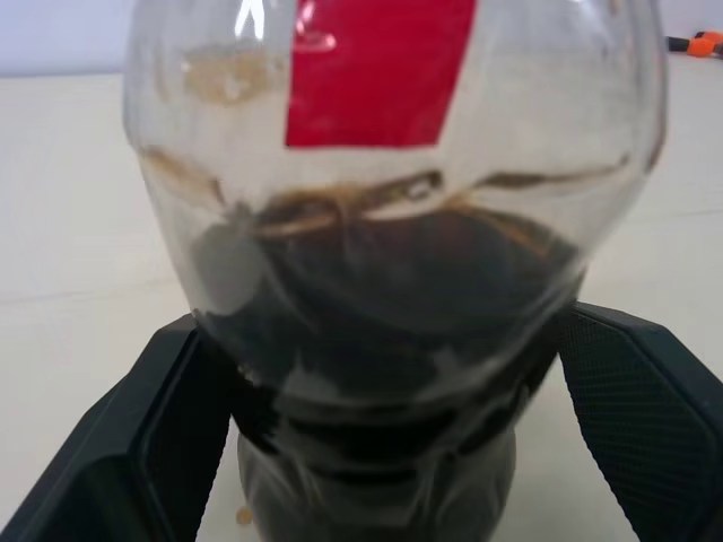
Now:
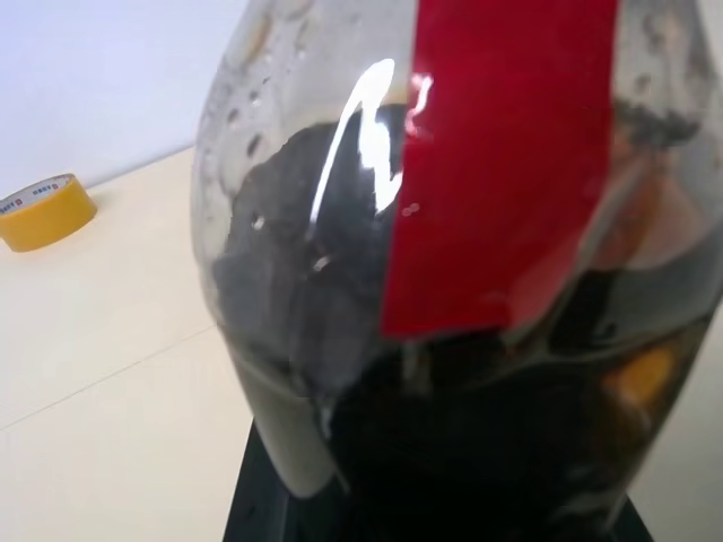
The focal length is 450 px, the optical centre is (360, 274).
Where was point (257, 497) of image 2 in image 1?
on the gripper
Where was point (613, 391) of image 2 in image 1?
on the gripper
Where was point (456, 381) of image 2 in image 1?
on the gripper
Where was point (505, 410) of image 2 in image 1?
on the gripper
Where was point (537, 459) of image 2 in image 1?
on the gripper
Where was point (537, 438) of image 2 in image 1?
on the gripper
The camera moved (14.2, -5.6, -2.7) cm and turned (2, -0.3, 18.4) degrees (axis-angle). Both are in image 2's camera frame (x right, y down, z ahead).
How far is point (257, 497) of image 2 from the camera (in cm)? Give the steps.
Same point in image 1: it moves with the camera, so can't triangulate
Estimated depth ≈ 6.0 cm
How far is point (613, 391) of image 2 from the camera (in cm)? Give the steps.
Same point in image 1: it moves with the camera, so can't triangulate
Estimated depth ≈ 9.3 cm
